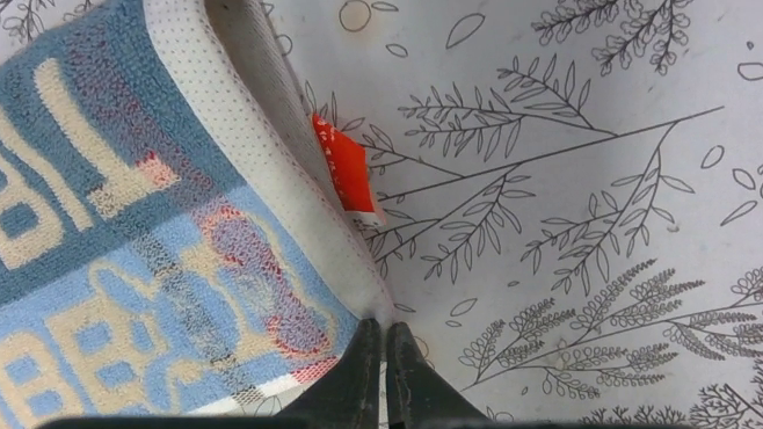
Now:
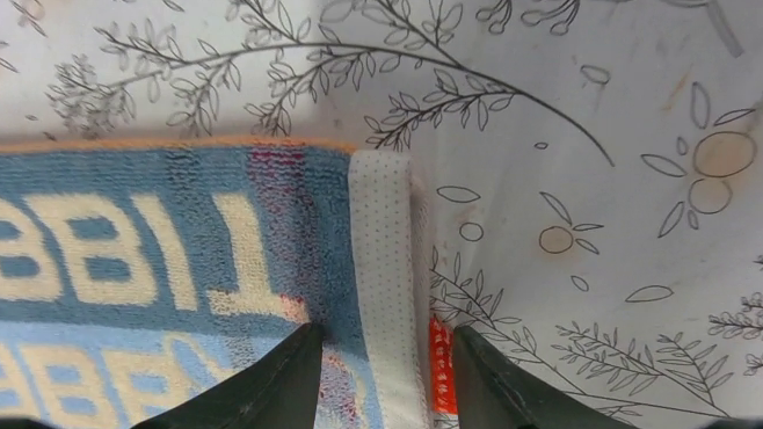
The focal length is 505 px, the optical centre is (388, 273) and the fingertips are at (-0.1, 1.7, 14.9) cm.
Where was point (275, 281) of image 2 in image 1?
[120, 151]
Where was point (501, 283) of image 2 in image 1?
[329, 86]
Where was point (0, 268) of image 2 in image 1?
out of view
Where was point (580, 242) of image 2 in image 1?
[376, 6]
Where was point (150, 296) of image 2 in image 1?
[58, 230]
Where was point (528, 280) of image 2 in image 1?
[349, 70]
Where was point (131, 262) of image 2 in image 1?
[29, 201]
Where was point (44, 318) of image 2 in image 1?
out of view
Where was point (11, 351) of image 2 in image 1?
out of view
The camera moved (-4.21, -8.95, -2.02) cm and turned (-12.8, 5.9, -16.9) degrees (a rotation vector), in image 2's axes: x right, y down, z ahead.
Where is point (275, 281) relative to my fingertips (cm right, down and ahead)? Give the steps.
In image 1: (120, 151)
Lens distortion: small
Corrected for the turn = (120, 151) rotated by (12.8, -5.9, 16.9) degrees = (91, -86)
Shift in y = -86 - 281 = -367 px
Pixels from centre = -86 - 273 = -359 px
Depth = (focal length · move down - pixels from centre · move ahead) / shift = (505 · (-8.95) - (-359) · (-2.02)) / (-367) = (-4519.75 - 725.18) / (-367) = -5244.93 / (-367) = 14.3 cm
Right of the camera = (x - centre x) · depth / focal length = (275 - 388) · 14.3 / 505 = -3.2 cm
Down from the camera = (y - centre y) · depth / focal length = (281 - 273) · 14.3 / 505 = 0.2 cm
From the fingertips = (right, down, depth) - fingertips = (-3.2, 0.2, 14.3) - (-0.1, 1.7, 14.9) = (-3.1, -1.5, -0.6) cm
If I closed now, would that point be between the fingertips? maybe
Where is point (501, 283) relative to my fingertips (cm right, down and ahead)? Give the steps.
In image 1: (329, 86)
Lens distortion: small
Corrected for the turn = (329, 86) rotated by (12.8, -5.9, 16.9) degrees = (349, -78)
Shift in y = -78 - 283 = -361 px
Pixels from centre = -78 - 273 = -351 px
Depth = (focal length · move down - pixels from centre · move ahead) / shift = (505 · (-8.95) - (-351) · (-2.02)) / (-361) = (-4519.75 - 709.02) / (-361) = -5228.77 / (-361) = 14.5 cm
Right of the camera = (x - centre x) · depth / focal length = (501 - 388) · 14.5 / 505 = 3.2 cm
Down from the camera = (y - centre y) · depth / focal length = (283 - 273) · 14.5 / 505 = 0.3 cm
From the fingertips = (right, down, depth) - fingertips = (3.2, 0.3, 14.5) - (-0.1, 1.7, 14.9) = (3.3, -1.4, -0.4) cm
If I closed now, would that point be between the fingertips? maybe
